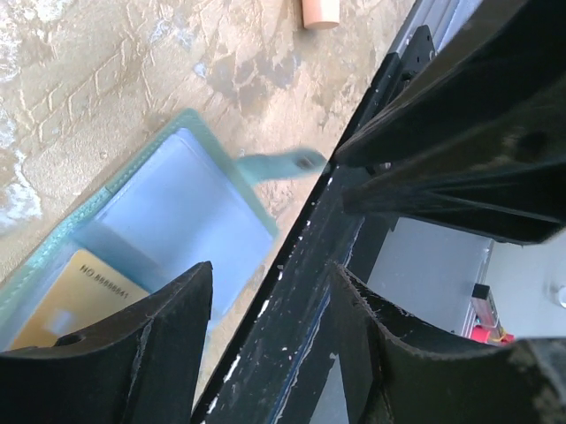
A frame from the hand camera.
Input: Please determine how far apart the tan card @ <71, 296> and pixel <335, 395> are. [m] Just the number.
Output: 0.253
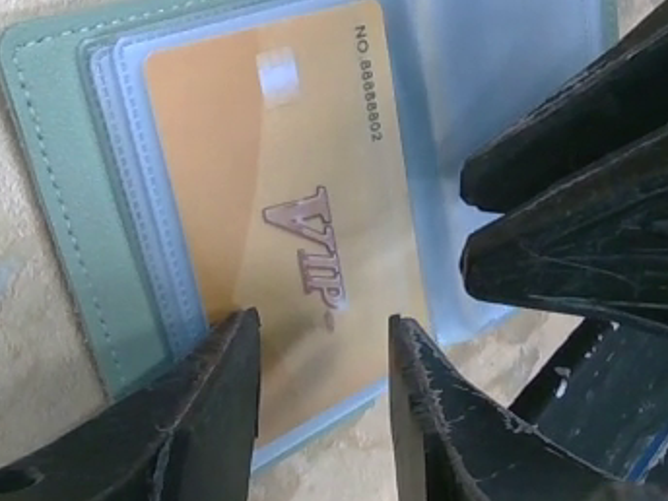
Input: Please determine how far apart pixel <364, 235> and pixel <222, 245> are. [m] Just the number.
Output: 0.035
